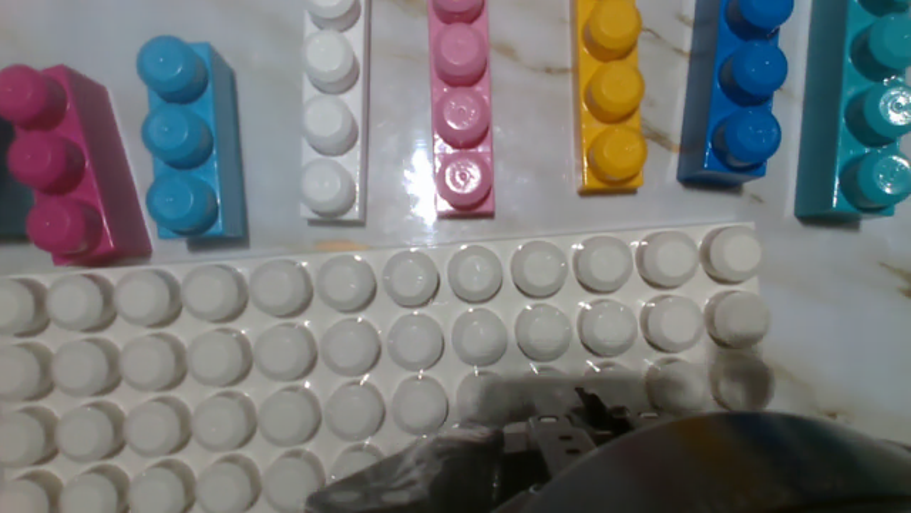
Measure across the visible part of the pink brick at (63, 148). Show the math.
Actual span ≈ 9.1 cm
Endpoints: (42, 72), (96, 264)
Span in pixels = √((96 − 42)² + (264 − 72)²) = 199 px
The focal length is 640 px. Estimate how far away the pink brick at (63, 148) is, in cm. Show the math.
Distance = focal length × actual span / span in pixels = 640 × 9.1 / 199 = 29.3 cm
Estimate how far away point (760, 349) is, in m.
0.319
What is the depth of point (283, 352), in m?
0.307
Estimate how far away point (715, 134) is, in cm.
31.2
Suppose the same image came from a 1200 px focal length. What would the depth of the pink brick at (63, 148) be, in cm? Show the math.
Distance = focal length × actual span / span in pixels = 1200 × 9.1 / 199 = 54.9 cm
